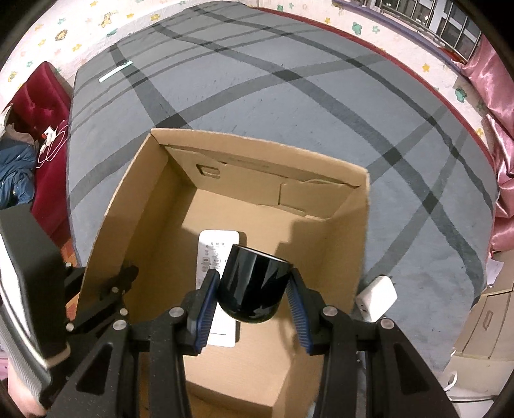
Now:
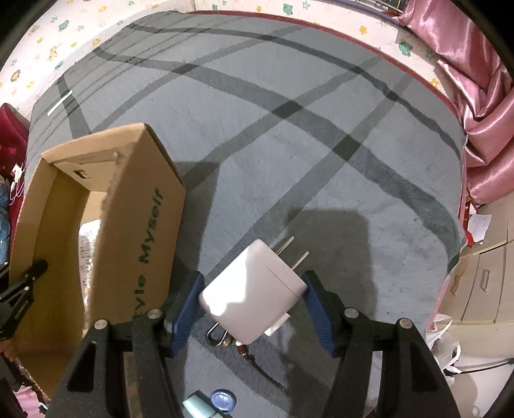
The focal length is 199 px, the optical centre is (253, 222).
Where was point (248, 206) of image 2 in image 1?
[375, 244]
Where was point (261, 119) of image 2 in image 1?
[376, 161]
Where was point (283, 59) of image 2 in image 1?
[377, 94]
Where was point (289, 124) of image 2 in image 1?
[395, 172]
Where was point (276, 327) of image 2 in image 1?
hidden
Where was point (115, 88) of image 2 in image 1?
[198, 71]
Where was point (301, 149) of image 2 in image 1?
[404, 199]
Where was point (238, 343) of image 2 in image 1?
hidden
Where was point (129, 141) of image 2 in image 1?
[339, 178]
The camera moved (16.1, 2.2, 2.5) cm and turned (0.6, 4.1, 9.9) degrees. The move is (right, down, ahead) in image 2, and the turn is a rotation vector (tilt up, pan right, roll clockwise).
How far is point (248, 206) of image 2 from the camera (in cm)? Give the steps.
Same point in image 1: (375, 244)
Lens distortion: too large to triangulate
Estimated depth: about 22.6 cm
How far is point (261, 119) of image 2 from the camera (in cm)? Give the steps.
Same point in image 1: (376, 161)
Lens distortion: too large to triangulate
Estimated depth: about 27.8 cm
